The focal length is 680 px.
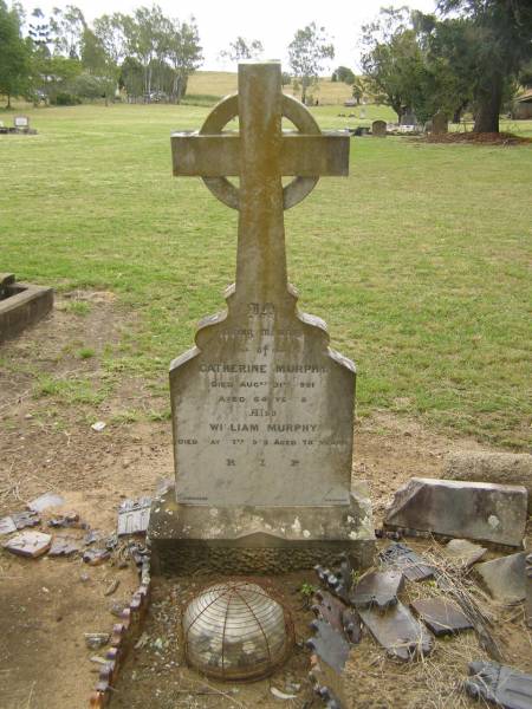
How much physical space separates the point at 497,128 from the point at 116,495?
110 ft

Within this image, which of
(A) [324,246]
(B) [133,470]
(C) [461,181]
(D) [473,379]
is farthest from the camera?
(C) [461,181]

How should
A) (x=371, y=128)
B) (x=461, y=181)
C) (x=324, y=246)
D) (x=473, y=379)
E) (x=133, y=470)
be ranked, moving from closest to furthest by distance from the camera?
(x=133, y=470), (x=473, y=379), (x=324, y=246), (x=461, y=181), (x=371, y=128)

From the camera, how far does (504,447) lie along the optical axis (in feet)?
19.2

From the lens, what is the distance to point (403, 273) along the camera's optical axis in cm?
1092

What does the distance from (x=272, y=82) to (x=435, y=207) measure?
46.7 ft

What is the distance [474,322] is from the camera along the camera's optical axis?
28.5 feet

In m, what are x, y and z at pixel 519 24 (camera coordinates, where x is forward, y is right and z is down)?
(26.91, 10.10, -13.16)

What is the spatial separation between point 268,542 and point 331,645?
0.81 metres

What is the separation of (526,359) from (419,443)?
2.37 metres

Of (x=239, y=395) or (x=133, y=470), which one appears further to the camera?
(x=133, y=470)

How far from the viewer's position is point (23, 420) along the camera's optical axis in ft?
20.6

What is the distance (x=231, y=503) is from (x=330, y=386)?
3.33 ft

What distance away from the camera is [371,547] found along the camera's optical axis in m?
4.12

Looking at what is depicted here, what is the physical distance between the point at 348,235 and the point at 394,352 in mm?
6410

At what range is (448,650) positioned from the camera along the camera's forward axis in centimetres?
351

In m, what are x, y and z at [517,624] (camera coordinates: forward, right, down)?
(3.79, 1.41, 1.52)

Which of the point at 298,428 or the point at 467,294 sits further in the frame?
the point at 467,294

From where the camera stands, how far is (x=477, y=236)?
44.5 feet

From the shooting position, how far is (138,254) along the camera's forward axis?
11898 mm

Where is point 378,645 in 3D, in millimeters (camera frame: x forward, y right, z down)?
(3574, 597, 1541)

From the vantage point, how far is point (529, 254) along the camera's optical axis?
12.1 m

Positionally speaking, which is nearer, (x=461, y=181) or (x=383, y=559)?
(x=383, y=559)
